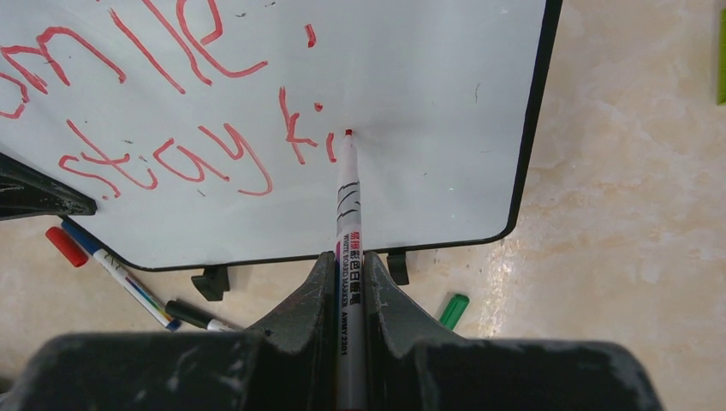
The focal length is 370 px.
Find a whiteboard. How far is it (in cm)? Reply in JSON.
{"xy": [177, 102], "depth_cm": 16.6}
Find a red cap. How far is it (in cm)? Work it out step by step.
Position in the image: (59, 237)
Edge pixels: (50, 228), (83, 263)
Apparent size = √((83 - 50)² + (263 - 228)²) = 48 px
True size ≈ 4.4 cm
Depth = focal length × true size / apparent size = 370 × 4.4 / 48 = 33.9 cm
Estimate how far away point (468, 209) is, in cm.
22.4
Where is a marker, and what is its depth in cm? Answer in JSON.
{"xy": [155, 307], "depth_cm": 32.0}
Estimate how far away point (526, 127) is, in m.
0.173
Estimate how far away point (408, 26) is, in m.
0.133
